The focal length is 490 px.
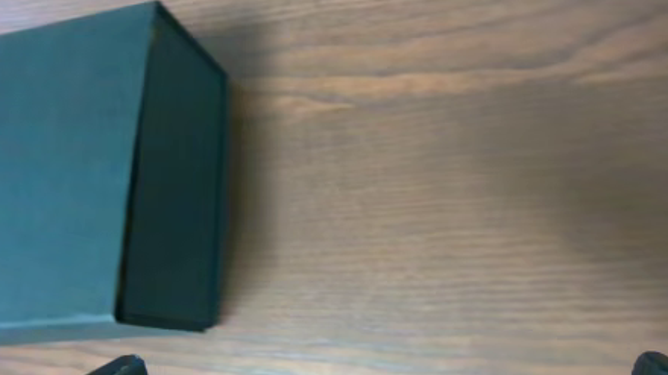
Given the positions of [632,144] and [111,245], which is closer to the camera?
[111,245]

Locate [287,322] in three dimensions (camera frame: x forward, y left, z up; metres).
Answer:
(0.295, 0.027, -0.081)

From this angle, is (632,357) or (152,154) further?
(152,154)

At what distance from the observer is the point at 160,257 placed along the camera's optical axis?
266mm

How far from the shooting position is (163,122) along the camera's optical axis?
0.934 feet

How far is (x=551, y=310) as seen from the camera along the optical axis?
0.820 ft

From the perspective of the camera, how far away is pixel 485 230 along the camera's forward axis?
27.5 centimetres

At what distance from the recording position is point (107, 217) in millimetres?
250

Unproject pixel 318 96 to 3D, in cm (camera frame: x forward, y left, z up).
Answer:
(34.0, 1.0, 6.1)

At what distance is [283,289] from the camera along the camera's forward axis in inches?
11.91

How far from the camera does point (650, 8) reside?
0.938ft

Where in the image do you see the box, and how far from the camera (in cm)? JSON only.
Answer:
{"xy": [17, 182], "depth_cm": 27.5}

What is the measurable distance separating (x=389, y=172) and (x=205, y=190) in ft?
0.378

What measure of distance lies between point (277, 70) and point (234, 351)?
191 millimetres

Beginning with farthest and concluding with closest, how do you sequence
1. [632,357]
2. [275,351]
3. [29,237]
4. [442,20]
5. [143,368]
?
[442,20], [275,351], [29,237], [632,357], [143,368]

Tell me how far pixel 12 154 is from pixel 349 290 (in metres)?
0.199

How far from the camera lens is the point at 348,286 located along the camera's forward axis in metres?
0.290

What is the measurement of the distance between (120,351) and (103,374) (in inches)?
10.55
